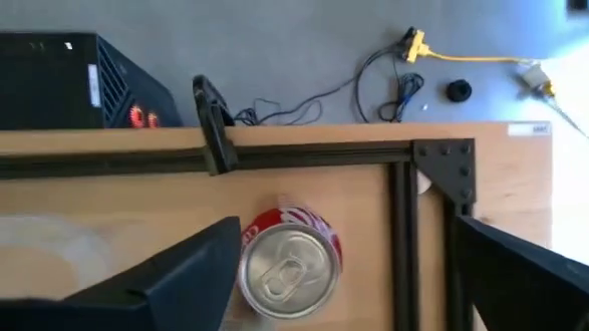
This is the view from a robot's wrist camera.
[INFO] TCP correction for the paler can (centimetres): left 2.8, down 5.6
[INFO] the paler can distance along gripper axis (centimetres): 6.3
